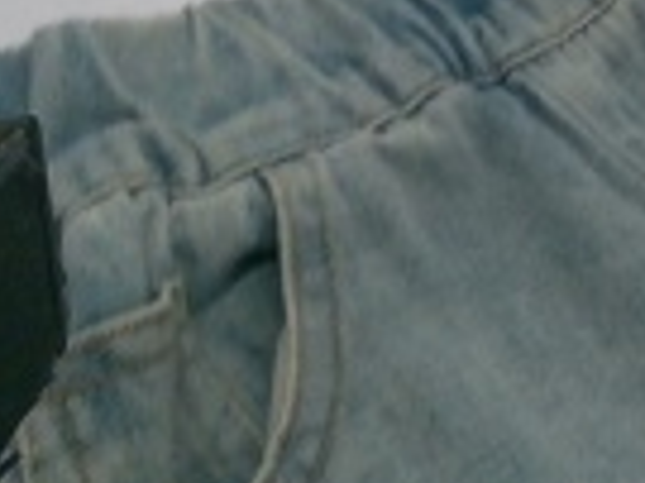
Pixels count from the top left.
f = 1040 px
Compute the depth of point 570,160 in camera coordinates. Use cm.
21.8 cm.
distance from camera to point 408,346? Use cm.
19.3 cm.
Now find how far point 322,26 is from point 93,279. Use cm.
7.6 cm.
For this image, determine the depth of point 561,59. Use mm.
235 mm.
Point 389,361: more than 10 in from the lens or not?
No.
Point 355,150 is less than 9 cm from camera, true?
No.
